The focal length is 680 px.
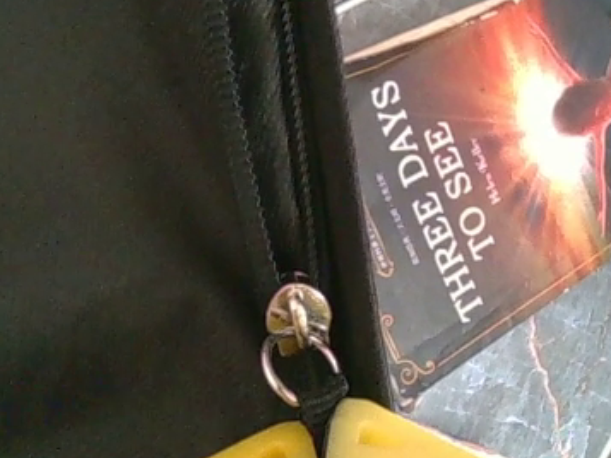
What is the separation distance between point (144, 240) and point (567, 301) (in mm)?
230

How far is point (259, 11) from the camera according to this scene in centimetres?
12.8

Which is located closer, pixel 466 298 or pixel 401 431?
pixel 401 431

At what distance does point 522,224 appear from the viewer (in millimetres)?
315

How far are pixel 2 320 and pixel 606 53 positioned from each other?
0.303 meters

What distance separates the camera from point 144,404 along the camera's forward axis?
0.611 feet

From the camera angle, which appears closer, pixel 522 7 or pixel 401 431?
pixel 401 431

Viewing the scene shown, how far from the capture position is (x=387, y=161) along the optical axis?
28.5 cm

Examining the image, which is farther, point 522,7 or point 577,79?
point 577,79

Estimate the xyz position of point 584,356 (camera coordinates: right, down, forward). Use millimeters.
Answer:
(140, 64, 338)

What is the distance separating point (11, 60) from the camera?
0.656ft

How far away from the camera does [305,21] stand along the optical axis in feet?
0.422

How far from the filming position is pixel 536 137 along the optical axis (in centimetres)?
31.8

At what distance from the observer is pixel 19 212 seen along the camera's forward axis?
0.194 meters

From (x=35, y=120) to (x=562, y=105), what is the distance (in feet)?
0.797

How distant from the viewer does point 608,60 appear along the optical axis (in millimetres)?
336

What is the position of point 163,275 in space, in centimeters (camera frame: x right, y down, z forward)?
(-4.0, 1.3, 19.1)

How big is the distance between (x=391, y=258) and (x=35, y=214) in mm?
148

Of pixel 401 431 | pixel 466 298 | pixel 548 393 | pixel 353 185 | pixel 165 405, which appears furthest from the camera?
pixel 548 393

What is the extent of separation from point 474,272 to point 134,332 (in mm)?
169

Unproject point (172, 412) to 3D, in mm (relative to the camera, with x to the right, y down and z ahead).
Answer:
(-36, 49, 184)

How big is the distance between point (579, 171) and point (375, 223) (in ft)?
0.387

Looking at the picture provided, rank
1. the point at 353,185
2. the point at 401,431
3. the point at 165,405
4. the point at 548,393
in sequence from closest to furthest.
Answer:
the point at 401,431
the point at 353,185
the point at 165,405
the point at 548,393
